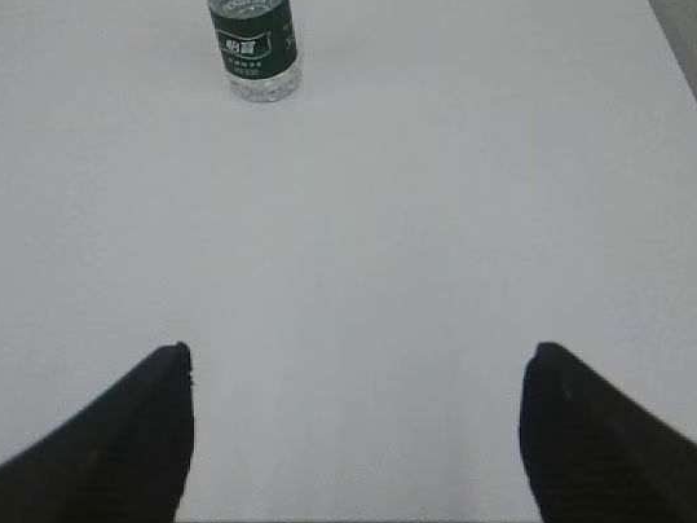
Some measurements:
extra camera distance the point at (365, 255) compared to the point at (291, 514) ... 8.8 centimeters
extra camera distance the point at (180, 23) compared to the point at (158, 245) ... 13.5 centimeters
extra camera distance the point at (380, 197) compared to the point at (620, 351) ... 7.2 centimeters
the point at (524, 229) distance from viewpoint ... 42.0 centimeters
